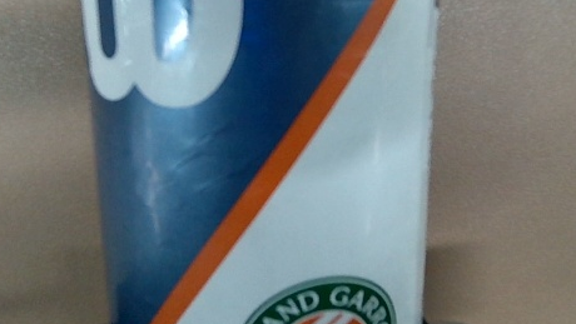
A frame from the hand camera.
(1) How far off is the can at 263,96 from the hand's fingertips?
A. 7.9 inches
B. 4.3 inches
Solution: B
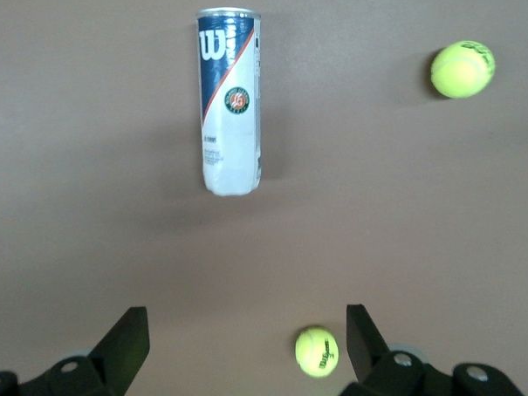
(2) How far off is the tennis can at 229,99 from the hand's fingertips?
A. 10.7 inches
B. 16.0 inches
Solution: A
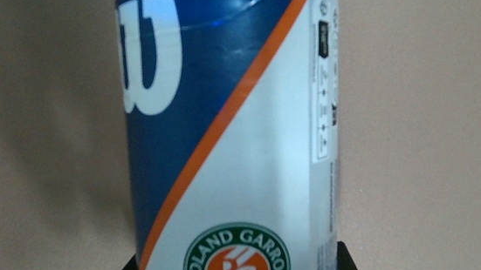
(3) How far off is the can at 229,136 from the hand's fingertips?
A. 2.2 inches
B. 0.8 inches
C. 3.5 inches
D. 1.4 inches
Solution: C
